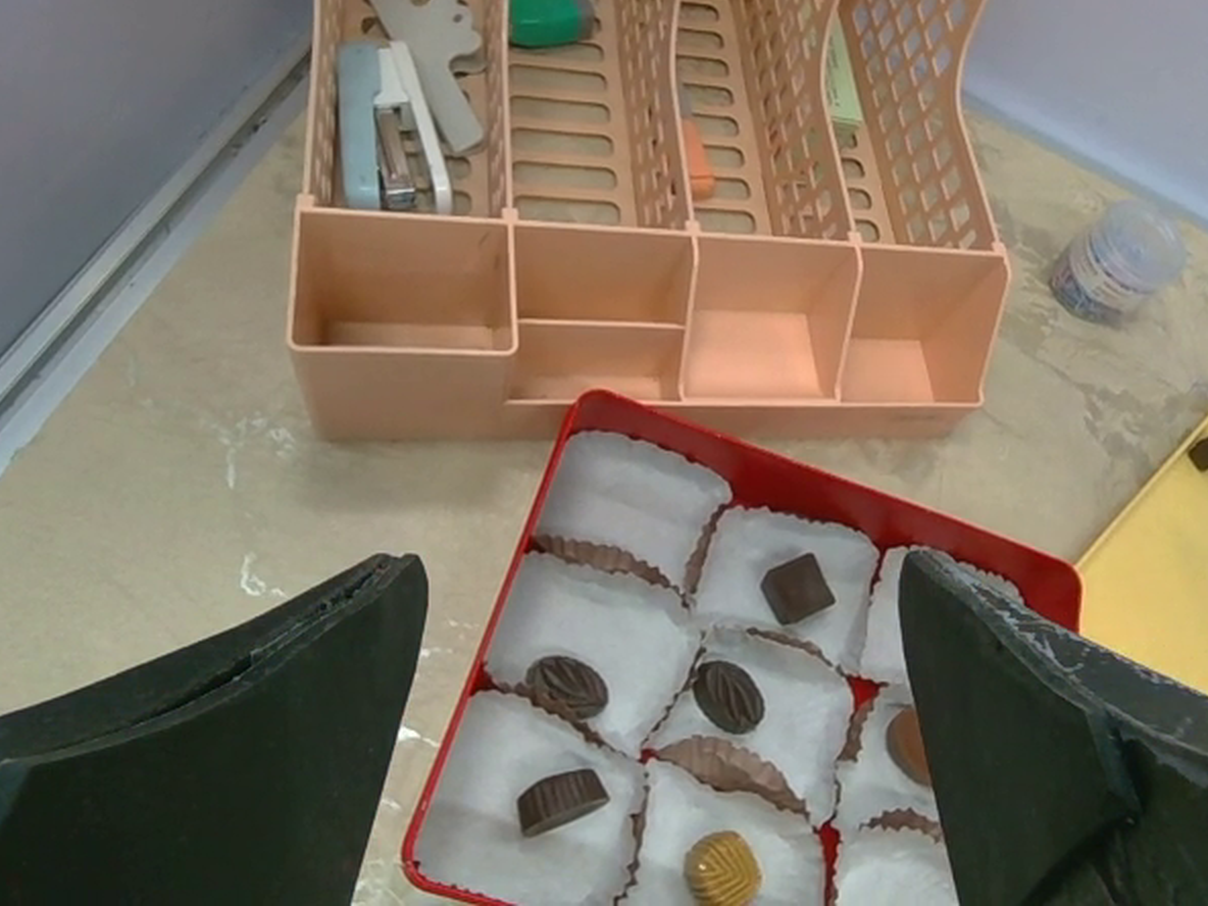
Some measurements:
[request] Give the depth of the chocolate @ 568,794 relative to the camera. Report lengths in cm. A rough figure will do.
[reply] ~34 cm
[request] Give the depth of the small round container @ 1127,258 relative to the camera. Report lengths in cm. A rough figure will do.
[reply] ~52 cm
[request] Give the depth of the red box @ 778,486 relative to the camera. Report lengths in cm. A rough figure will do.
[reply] ~41 cm
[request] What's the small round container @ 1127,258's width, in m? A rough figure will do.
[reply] ~0.05 m
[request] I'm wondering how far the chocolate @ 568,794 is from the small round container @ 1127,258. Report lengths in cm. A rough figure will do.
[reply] ~43 cm
